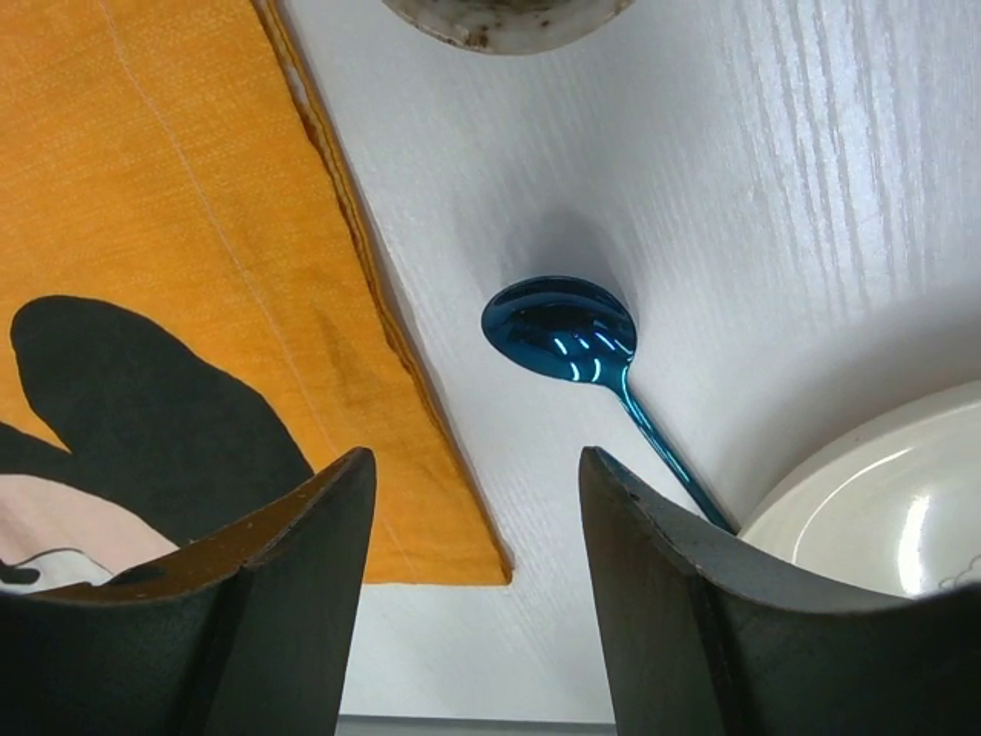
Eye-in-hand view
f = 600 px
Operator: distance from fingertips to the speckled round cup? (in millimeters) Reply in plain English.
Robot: Distance from the claw tips to the speckled round cup is estimated at 93 mm.
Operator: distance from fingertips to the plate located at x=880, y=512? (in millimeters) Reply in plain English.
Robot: Distance from the claw tips to the plate is estimated at 144 mm.
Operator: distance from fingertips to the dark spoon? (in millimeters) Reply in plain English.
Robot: Distance from the claw tips to the dark spoon is estimated at 44 mm.
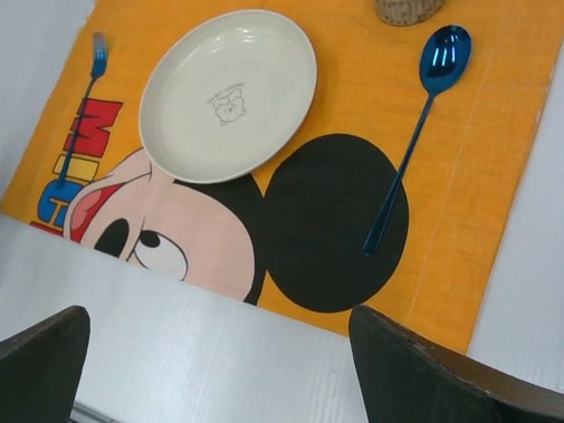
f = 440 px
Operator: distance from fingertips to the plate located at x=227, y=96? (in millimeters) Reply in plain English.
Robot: Distance from the claw tips to the plate is estimated at 372 mm.
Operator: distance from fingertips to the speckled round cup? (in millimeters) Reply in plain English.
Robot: Distance from the claw tips to the speckled round cup is estimated at 379 mm.
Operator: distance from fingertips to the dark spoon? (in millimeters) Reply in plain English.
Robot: Distance from the claw tips to the dark spoon is estimated at 345 mm.
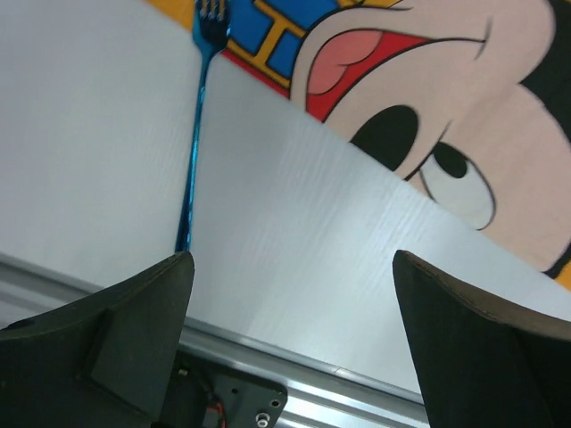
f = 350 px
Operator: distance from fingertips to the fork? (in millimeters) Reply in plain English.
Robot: Distance from the claw tips to the fork is estimated at 172 mm.
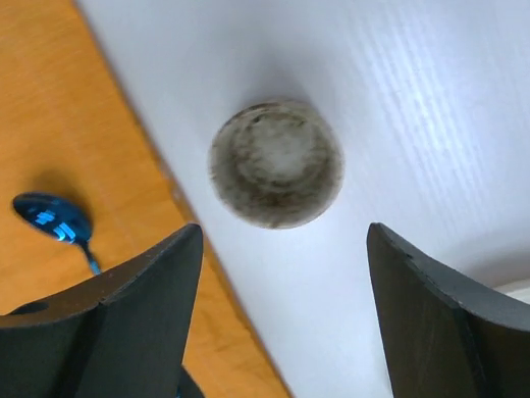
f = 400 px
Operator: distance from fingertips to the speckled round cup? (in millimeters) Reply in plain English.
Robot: Distance from the claw tips to the speckled round cup is estimated at 100 mm.
